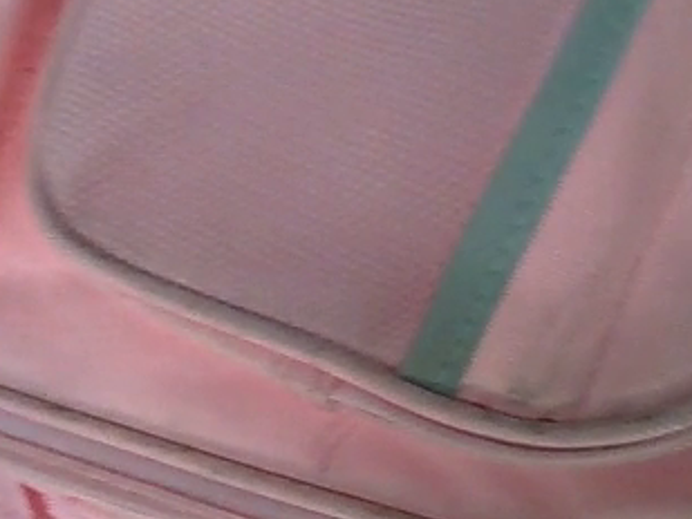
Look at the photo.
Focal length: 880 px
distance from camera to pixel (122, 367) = 0.175 metres
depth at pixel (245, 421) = 0.168 metres
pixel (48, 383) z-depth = 0.179 metres
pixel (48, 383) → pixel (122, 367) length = 0.018 metres
